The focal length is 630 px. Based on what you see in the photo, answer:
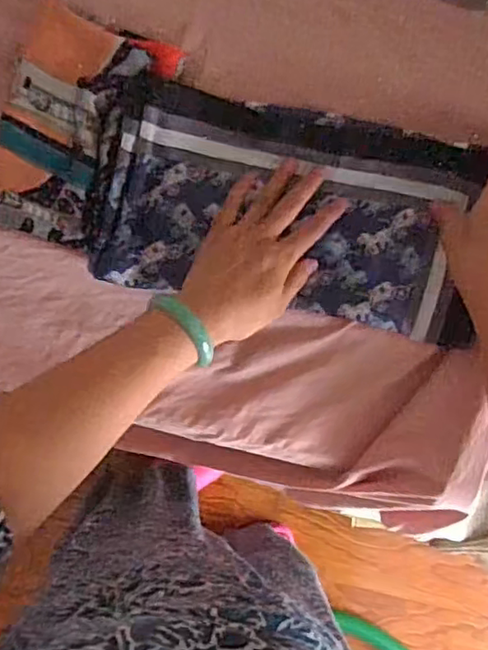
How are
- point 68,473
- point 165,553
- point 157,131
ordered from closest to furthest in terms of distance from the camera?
point 68,473 < point 157,131 < point 165,553

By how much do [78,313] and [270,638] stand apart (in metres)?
0.34

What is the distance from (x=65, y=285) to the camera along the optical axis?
1.951 feet

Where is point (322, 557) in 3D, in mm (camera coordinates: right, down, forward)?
(184, 546, 1454)

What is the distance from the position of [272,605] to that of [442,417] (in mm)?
224

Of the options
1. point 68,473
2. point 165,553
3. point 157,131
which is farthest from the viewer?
point 165,553

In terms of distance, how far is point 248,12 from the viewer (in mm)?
573

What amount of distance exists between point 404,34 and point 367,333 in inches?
10.56

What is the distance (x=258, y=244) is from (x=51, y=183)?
179 mm

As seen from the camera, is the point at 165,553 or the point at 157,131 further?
the point at 165,553

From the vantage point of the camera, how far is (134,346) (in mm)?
450

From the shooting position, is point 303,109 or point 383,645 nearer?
point 303,109

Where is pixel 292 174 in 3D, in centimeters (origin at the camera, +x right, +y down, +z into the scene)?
(4.3, -13.1, 56.0)

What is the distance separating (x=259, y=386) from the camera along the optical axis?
60.1 cm

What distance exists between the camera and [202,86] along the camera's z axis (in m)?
0.54

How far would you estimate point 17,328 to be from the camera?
0.60 meters

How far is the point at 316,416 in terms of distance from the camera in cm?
60.5

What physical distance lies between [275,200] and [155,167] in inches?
4.12

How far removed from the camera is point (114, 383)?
0.44 metres

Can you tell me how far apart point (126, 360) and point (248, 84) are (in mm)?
263

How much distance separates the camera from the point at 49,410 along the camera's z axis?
423 millimetres

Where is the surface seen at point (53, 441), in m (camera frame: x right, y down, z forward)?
(-0.126, 0.077, 0.421)
